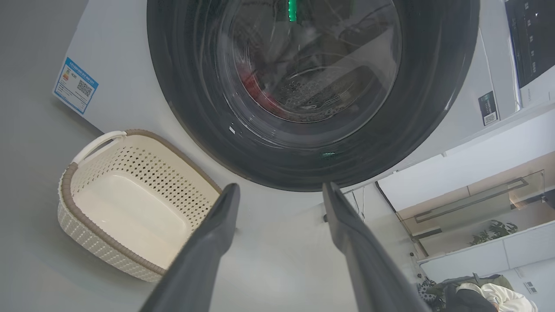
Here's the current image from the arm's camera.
Relative to the camera, pixel (x=200, y=145) sits at a depth of 42 cm.
Pixel (x=156, y=134) sits 42 cm from the camera.
The vector from pixel (x=453, y=177) to pixel (x=157, y=97) has a length of 398 cm.
